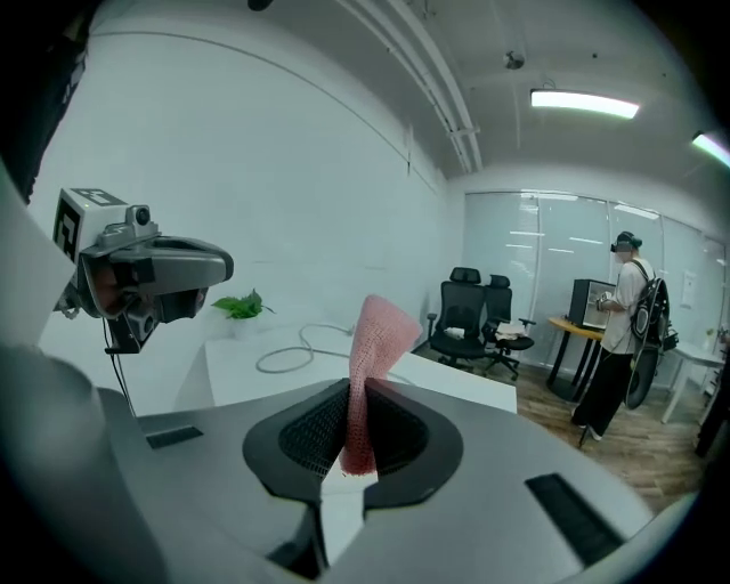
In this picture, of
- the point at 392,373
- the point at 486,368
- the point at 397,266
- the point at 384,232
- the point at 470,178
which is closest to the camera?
the point at 392,373

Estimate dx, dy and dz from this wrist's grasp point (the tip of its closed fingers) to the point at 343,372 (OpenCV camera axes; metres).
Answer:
(-0.050, 0.174, 0.383)

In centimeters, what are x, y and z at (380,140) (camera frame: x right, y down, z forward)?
(14.0, -125.4, 111.9)

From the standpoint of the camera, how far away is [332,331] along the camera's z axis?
2.688 ft

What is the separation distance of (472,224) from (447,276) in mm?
906

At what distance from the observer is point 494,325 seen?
54.82 inches

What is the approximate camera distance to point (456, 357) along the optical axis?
1.428m

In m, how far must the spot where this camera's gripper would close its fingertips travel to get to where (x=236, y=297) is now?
0.741

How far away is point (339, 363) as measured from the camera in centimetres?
53.8

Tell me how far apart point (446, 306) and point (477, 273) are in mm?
529

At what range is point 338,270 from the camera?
40.50 inches

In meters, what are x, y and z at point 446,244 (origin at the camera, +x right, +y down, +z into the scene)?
(1.307, -0.807, 2.501)

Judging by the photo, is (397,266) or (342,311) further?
(397,266)

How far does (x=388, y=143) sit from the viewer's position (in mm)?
1190

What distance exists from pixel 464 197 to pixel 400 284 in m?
1.985

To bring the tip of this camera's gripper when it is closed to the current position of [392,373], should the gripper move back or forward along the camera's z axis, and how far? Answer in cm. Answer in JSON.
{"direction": "forward", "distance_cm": 38.1}

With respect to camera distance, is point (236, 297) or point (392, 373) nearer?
point (392, 373)

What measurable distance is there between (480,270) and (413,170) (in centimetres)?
171.9

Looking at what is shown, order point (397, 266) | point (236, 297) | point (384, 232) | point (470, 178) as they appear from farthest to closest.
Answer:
point (470, 178) → point (397, 266) → point (384, 232) → point (236, 297)

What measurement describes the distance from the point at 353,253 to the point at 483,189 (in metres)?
2.489

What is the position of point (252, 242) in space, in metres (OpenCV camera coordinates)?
(-0.470, -0.229, 0.649)

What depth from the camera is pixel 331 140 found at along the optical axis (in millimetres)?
817

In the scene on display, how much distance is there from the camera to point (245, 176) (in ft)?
1.847

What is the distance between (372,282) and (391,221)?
0.554 metres

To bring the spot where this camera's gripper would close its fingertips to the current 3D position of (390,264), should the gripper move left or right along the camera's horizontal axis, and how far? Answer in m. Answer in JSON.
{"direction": "right", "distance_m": 0.242}

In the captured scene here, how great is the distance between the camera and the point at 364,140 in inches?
39.41

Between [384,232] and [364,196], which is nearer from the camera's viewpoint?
[364,196]
